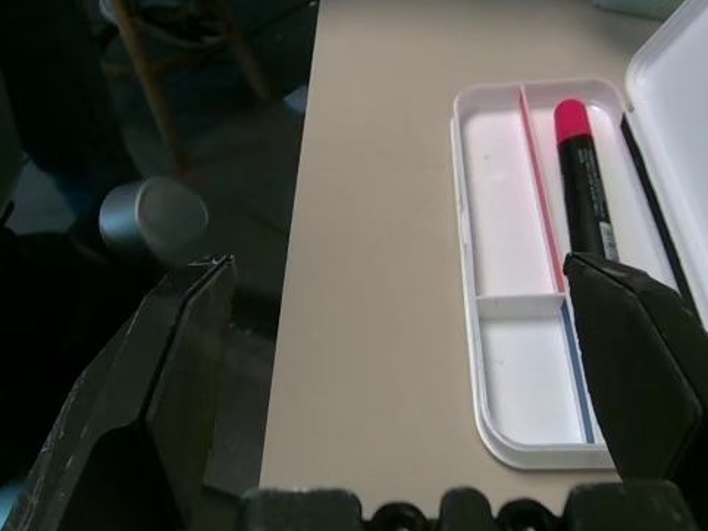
Q: camera to pixel column 366, row 211 distance pls
Round it.
A: 0.29 m
Q: camera to pixel column 256, row 34 distance pls
Round it.
A: 1.80 m
Q: camera to pixel column 247, row 148 distance pls
Round it.
A: 1.50 m
Q: camera to pixel column 623, row 137 distance pls
Round it.
A: 0.28 m
Q: camera to pixel column 485, row 35 distance pls
Round it.
A: 0.36 m
Q: camera to pixel column 630, row 182 distance pls
Round it.
A: 0.27 m
Q: Distance of pixel column 630, row 182 relative to pixel column 623, row 137? Round it.
A: 0.03 m
